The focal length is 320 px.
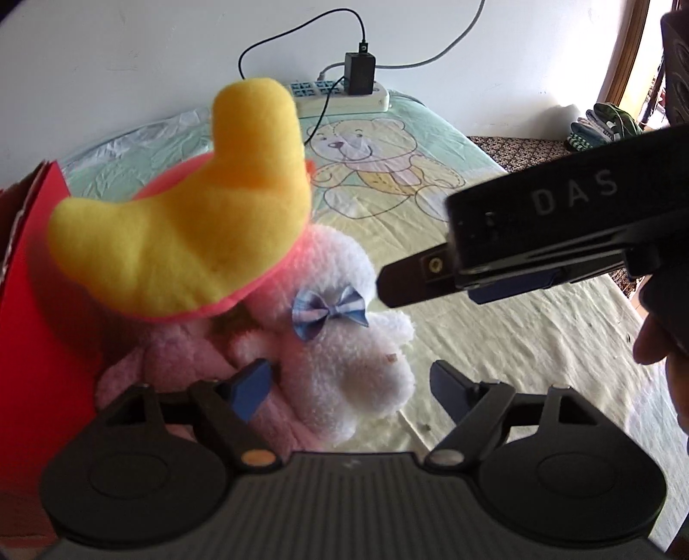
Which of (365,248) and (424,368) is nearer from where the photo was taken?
(424,368)

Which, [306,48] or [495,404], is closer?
[495,404]

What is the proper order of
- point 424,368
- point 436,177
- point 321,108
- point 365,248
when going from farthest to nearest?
1. point 321,108
2. point 436,177
3. point 365,248
4. point 424,368

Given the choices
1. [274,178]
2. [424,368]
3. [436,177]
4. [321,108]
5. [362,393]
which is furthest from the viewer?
[321,108]

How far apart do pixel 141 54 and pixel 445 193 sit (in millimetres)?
489

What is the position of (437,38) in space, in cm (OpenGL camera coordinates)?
(16.2, 49.2, -47.8)

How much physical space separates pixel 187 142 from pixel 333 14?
31.9 centimetres

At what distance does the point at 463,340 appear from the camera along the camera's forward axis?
0.210 metres

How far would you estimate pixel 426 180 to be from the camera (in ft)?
1.084

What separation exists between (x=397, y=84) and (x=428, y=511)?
0.662 m

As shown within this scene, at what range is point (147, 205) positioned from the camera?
0.095m

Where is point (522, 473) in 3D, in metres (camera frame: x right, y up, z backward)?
(0.034, -0.038, -0.050)

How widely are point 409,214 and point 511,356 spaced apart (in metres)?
0.157

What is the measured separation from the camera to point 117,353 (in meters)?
0.134

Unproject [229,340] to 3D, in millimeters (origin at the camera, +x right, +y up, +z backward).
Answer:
(-65, -27, -155)

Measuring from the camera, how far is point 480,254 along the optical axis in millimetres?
71

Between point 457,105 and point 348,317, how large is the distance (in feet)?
2.224

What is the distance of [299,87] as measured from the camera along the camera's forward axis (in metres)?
0.425

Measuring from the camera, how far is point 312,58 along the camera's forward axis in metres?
0.441

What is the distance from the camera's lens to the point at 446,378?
0.394ft

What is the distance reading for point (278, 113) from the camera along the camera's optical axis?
0.329 ft

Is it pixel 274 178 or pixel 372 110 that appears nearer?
pixel 274 178

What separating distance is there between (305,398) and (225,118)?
0.124 meters
